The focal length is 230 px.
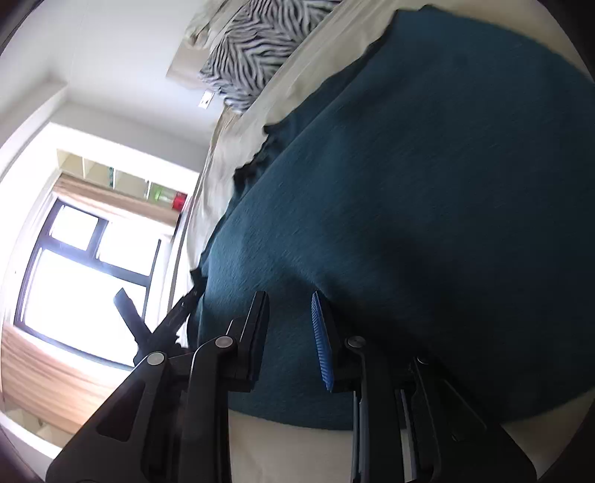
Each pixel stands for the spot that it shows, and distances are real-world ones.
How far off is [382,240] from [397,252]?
0.012 meters

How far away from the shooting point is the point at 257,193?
0.241 meters

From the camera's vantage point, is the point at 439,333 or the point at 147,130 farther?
the point at 147,130

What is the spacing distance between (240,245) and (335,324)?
0.169m

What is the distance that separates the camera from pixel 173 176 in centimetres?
197.0

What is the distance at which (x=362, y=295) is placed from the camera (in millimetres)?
115

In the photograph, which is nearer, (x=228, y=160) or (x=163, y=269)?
(x=228, y=160)

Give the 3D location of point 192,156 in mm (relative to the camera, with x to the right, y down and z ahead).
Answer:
(-975, -819, 2023)

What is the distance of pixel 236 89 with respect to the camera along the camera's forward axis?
63.1 centimetres

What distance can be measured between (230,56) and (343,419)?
86.3cm

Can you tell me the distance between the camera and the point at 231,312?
0.224 meters

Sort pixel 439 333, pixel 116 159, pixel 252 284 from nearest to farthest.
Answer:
pixel 439 333 < pixel 252 284 < pixel 116 159

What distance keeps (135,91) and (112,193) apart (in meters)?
1.163

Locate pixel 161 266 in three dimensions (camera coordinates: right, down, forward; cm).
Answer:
(-141.8, 30.2, 220.9)

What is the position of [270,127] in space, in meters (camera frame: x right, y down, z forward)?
(-0.029, -0.159, 0.301)

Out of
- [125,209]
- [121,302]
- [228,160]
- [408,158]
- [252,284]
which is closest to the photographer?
[408,158]

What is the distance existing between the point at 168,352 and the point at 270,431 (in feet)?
0.648

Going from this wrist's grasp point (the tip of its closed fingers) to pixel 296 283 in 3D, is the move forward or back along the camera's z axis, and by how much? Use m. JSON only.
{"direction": "forward", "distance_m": 0.031}

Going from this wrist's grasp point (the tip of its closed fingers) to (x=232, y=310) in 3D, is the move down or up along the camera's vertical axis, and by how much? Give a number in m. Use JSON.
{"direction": "down", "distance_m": 0.037}

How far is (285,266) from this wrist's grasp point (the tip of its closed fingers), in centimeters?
4.7

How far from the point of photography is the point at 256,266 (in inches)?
8.00

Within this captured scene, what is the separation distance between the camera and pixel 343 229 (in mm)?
138

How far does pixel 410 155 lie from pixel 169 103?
2.354m

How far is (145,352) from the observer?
23.1cm

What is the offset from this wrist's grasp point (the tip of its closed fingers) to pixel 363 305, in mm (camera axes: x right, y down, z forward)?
(37, -1, -17)

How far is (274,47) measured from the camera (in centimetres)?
49.6

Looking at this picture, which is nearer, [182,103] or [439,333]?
[439,333]
